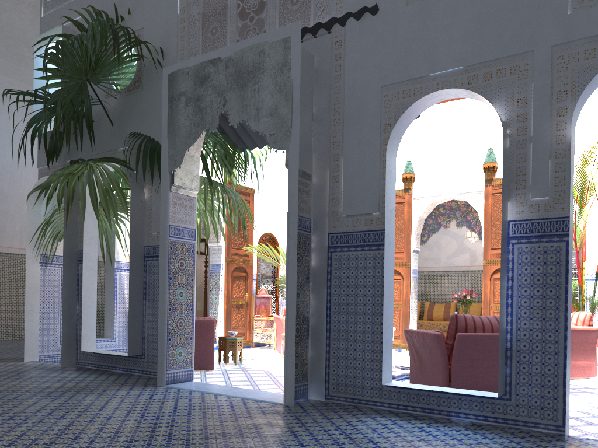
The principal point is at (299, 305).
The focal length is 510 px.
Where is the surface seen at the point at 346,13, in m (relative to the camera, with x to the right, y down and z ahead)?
(0.30, -1.86, 3.26)

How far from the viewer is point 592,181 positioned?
6002 millimetres

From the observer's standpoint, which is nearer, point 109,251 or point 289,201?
point 289,201

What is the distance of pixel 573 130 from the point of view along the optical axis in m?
2.54

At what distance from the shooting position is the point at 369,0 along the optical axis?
3.21m

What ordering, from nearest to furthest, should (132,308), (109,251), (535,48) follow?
(535,48), (132,308), (109,251)

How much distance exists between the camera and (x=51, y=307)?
5.45 meters

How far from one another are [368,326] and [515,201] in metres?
1.10

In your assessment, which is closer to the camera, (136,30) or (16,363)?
(136,30)

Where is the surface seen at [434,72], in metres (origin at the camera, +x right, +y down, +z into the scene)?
(0.79, -1.35, 2.98)

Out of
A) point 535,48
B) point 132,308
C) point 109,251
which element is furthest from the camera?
point 109,251

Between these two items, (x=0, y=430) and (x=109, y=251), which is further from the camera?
(x=109, y=251)

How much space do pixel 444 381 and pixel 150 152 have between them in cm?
295

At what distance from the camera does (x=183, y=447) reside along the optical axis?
223 centimetres

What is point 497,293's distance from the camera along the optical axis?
7144 millimetres

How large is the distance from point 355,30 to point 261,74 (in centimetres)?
66

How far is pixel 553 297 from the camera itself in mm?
2627

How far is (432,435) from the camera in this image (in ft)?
8.29

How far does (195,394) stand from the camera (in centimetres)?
353

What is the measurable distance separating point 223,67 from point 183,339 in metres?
1.98

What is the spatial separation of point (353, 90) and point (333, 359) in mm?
1734

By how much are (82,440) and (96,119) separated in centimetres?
349

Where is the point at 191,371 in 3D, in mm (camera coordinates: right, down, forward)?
(-849, 530, 4030)
